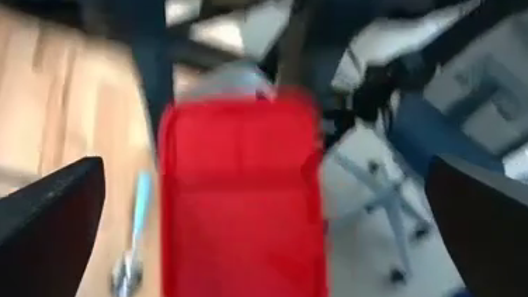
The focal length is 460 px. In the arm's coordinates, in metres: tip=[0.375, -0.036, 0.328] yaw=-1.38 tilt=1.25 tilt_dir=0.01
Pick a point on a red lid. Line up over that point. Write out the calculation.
Red lid: pixel (239, 206)
Going straight down, the gripper lands at: (213, 231)
Error right in the picture: about 0.005 m
Error up in the picture: about 0.006 m
Picture right, in the arm's axes = (cos(yaw), sin(yaw)) = (cos(-1.38), sin(-1.38)) = (0.190, -0.982)
Picture up, in the arm's axes = (-sin(yaw), cos(yaw)) = (0.982, 0.190)
Move = error right * picture right + error up * picture up = 0.005 * (0.190, -0.982) + 0.006 * (0.982, 0.190) = (0.007, -0.004) m
New position = tip + move = (0.375, -0.036) + (0.007, -0.004) = (0.382, -0.040) m
Length of the move = sqrt(0.007^2 + (-0.004)^2) = 0.008 m
Lined up already (within 0.02 m)? 0.008 < 0.02, so yes
